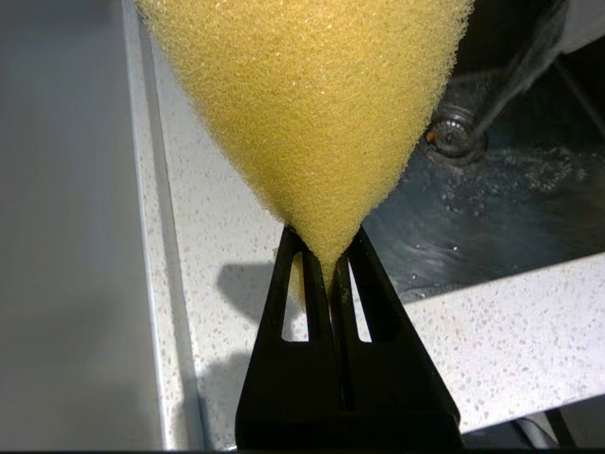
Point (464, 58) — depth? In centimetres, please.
approx. 71.6 centimetres

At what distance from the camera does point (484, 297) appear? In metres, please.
approx. 0.329 metres

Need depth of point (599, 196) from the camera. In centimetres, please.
approx. 61.6 centimetres

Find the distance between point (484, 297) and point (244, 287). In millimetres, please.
approx. 193 millimetres

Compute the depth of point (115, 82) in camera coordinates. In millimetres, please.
approx. 333 millimetres

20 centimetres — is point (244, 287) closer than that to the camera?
nope

